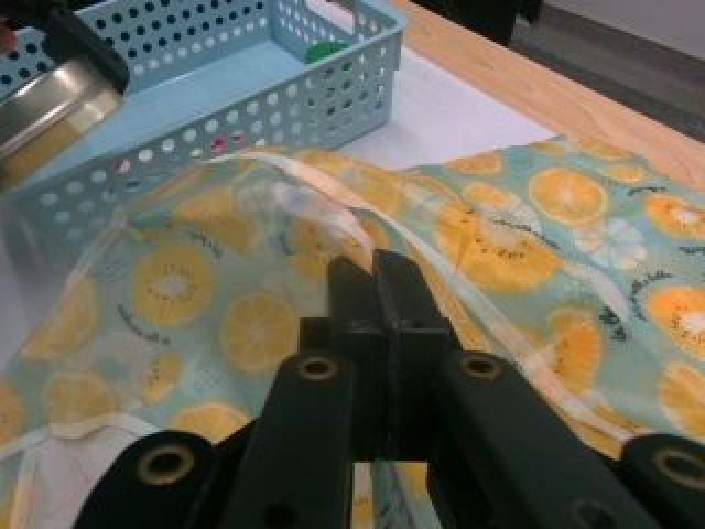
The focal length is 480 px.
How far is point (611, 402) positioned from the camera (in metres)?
0.242

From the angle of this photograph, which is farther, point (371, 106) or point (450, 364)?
point (371, 106)

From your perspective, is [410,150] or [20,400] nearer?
[20,400]

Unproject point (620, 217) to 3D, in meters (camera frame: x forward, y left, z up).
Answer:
(0.314, -0.170, 0.030)

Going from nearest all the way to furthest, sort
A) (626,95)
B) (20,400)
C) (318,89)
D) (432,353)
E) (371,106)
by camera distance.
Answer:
(432,353) < (20,400) < (318,89) < (371,106) < (626,95)

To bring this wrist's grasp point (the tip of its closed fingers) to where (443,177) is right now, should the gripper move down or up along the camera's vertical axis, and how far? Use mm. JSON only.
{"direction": "up", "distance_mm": 68}

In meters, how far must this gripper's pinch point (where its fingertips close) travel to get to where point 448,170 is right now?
0.257

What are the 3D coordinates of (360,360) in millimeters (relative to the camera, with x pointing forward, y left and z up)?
(80, -1, -16)

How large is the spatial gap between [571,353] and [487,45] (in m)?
0.374

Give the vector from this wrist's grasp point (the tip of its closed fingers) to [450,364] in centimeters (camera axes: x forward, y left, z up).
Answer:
(-3.9, -1.3, -0.9)

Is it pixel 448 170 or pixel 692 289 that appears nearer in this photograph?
pixel 692 289

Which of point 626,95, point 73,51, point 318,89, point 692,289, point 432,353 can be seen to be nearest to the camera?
point 432,353

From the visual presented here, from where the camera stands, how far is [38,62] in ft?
1.269

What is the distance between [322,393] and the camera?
6.6 centimetres

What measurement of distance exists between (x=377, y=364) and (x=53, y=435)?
24.3 cm

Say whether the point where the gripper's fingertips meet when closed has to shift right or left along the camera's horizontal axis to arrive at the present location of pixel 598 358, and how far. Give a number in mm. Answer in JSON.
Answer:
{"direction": "right", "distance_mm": 125}

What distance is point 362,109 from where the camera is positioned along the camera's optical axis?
0.367 meters

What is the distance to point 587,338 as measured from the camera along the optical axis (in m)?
0.263

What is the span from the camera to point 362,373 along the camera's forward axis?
80 millimetres

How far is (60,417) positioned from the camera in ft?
0.802

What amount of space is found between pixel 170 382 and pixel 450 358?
210 mm

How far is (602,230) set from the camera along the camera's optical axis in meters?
0.311

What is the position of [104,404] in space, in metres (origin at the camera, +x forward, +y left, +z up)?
(0.246, 0.132, -0.074)

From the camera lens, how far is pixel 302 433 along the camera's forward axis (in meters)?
0.058

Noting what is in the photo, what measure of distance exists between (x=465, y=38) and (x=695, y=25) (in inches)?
51.10

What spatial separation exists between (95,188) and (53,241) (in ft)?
0.150

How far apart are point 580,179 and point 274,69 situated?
294 mm
